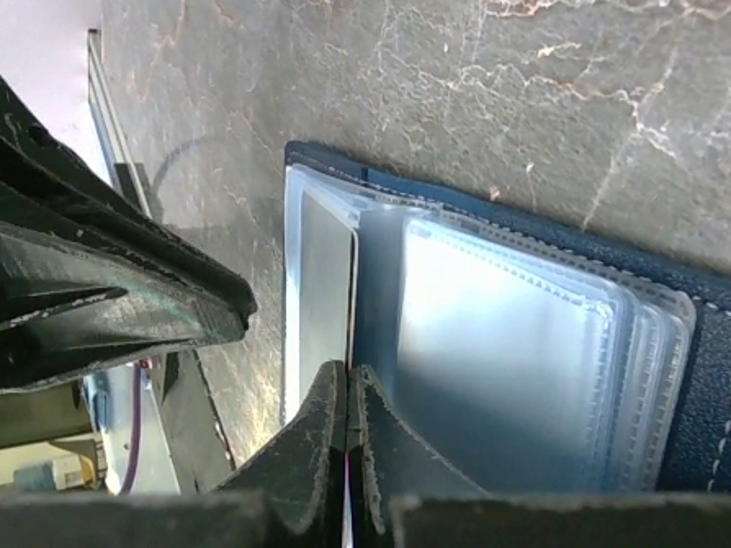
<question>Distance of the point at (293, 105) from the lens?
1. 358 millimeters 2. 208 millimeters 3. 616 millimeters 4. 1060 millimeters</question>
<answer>2</answer>
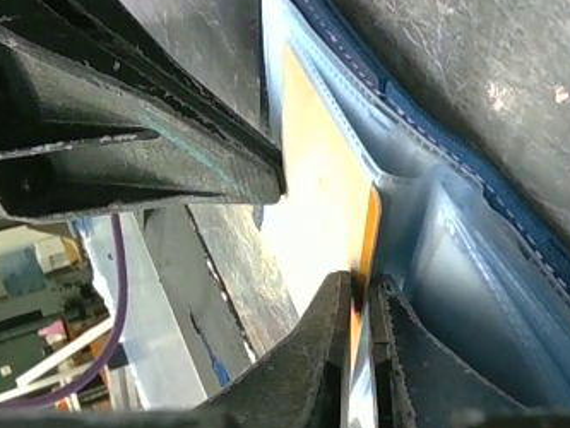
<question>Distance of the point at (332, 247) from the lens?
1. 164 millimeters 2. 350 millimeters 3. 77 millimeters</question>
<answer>1</answer>
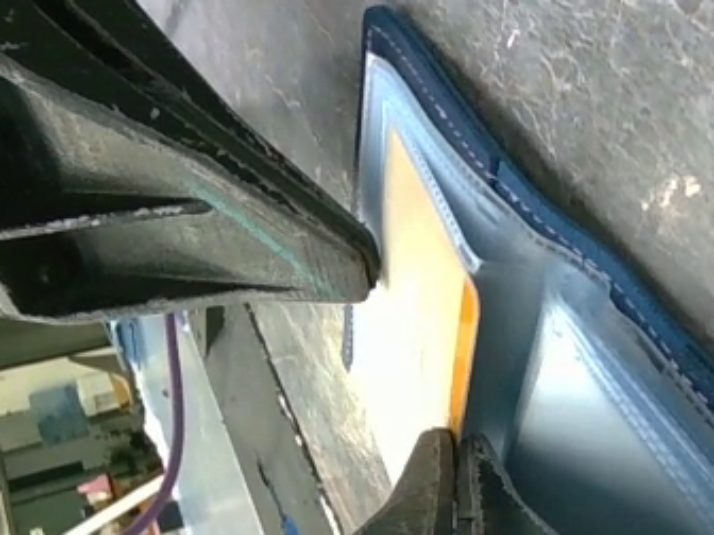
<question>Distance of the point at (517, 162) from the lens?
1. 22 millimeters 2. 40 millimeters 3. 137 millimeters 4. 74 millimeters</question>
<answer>3</answer>
